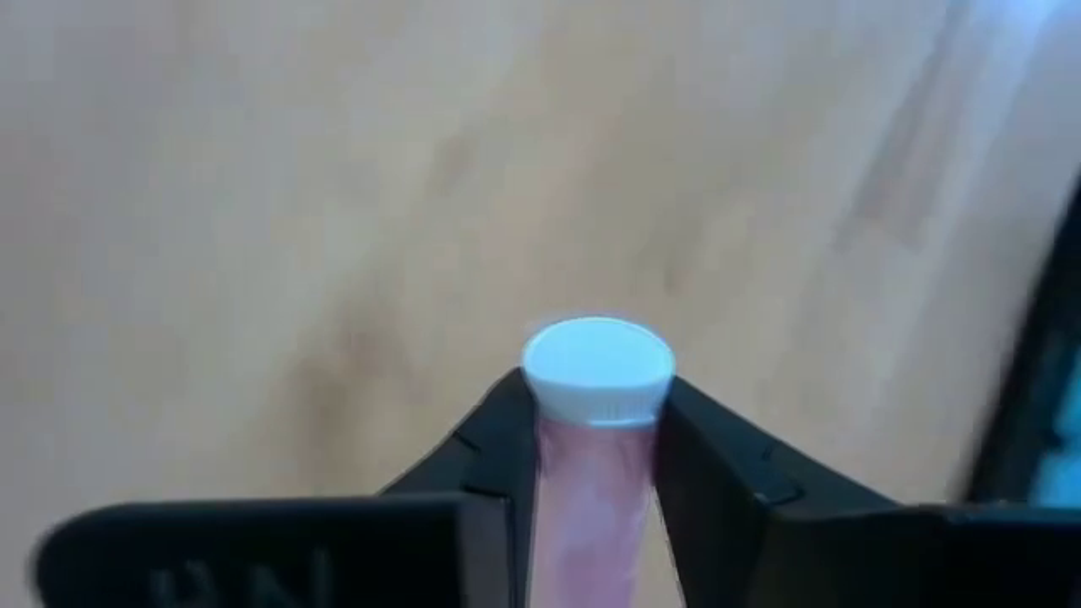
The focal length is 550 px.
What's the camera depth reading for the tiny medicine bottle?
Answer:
about 91 millimeters
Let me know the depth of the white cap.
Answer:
about 95 millimeters
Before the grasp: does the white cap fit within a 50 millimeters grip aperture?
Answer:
yep
